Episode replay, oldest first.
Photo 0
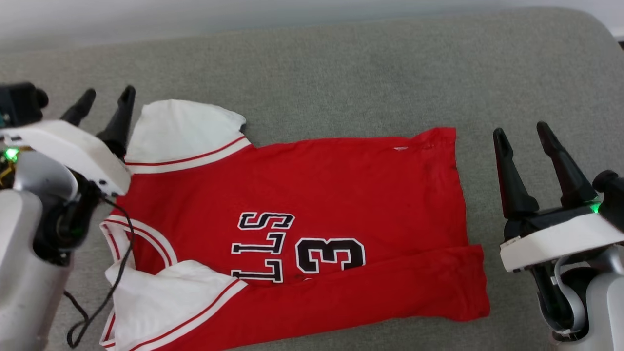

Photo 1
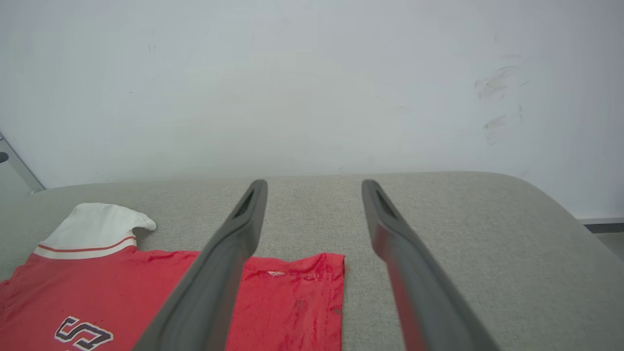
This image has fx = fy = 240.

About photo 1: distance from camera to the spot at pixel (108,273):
11.3 in
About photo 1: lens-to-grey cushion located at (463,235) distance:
11.6 in
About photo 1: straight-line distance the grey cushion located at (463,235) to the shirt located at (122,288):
16.5 in
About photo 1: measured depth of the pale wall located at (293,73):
20.7 in
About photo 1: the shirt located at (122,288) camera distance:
10.6 in
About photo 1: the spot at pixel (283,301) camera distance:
9.3 in
